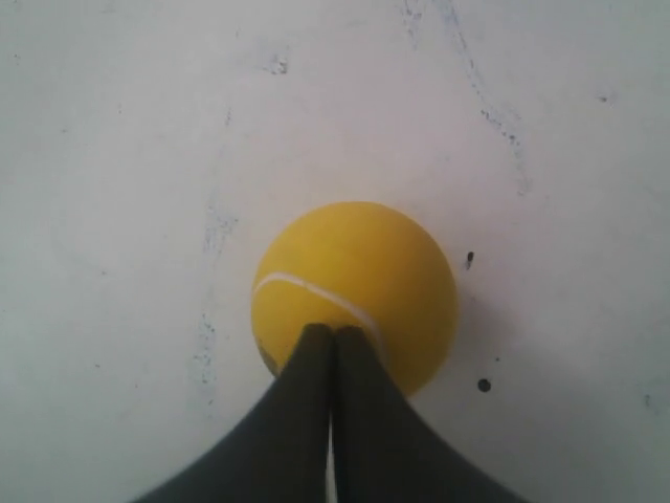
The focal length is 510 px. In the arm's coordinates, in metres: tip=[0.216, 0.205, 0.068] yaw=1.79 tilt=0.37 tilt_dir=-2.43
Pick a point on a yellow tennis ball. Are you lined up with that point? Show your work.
Yellow tennis ball: at (359, 264)
Spot straight below the gripper: (360, 316)
Gap right in the image ≈ 0.005 m
Gap up in the image ≈ 0.023 m
Image right, in the arm's axes = (cos(yaw), sin(yaw)) = (cos(1.79), sin(1.79)) = (-0.217, 0.976)
Image up, in the arm's axes = (-sin(yaw), cos(yaw)) = (-0.976, -0.217)
Move = gap right · image right + gap up · image up = 0.005 · (-0.217, 0.976) + 0.023 · (-0.976, -0.217) = (-0.024, 0.000) m
New position = tip + move = (0.216, 0.205) + (-0.024, 0.000) = (0.192, 0.205) m
Distance to move = √((-0.024)² + 0.000²) = 0.024 m
Lined up (within 0.02 m)? 0.024 ≥ 0.02, so no
